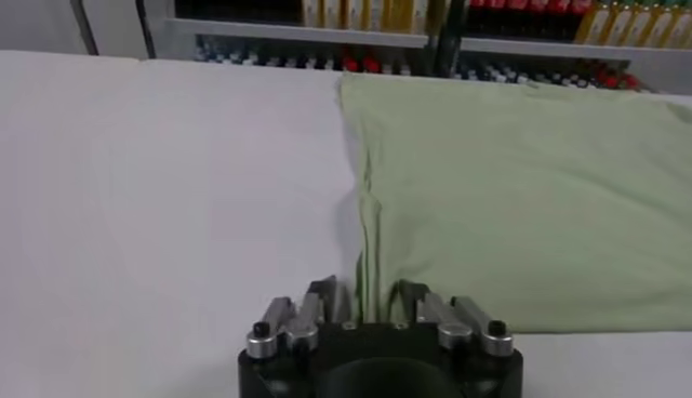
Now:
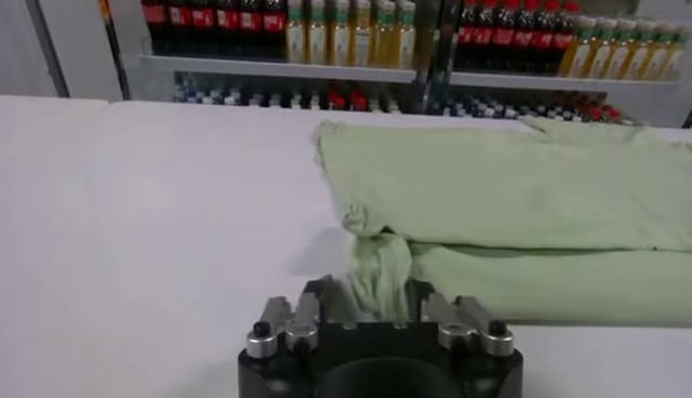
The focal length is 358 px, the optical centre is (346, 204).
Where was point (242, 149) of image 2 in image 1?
[250, 102]
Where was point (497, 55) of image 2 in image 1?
[511, 20]
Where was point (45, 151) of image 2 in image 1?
[91, 100]
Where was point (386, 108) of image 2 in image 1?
[398, 72]
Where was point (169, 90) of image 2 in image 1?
[191, 52]
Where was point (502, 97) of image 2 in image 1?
[517, 65]
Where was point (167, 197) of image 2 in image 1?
[186, 136]
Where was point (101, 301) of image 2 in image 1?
[139, 203]
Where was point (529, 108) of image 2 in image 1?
[544, 76]
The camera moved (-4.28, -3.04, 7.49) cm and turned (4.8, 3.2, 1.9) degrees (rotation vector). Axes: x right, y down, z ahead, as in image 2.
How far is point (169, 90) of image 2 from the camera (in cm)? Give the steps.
Same point in image 1: (191, 52)
Lens distortion: small
Corrected for the turn = (191, 52) rotated by (-4.8, -3.2, -1.9) degrees = (167, 88)
Parallax in x = 167 - 169 = -2 px, too small to triangulate
Depth ≈ 131.2 cm
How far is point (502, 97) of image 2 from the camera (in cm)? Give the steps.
Same point in image 1: (517, 65)
Lens distortion: small
Corrected for the turn = (517, 65) rotated by (-4.8, -3.2, -1.9) degrees = (485, 96)
Parallax in x = 485 - 502 = -17 px
Pixels from centre = 485 - 346 = 139 px
Depth = (focal length * move right - pixels from centre * move ahead) / parallax = (358 * (-4.28) - 139 * 7.49) / (-17) = (-1532.24 - 1041.11) / (-17) = -2573.35 / (-17) = 151.4 cm
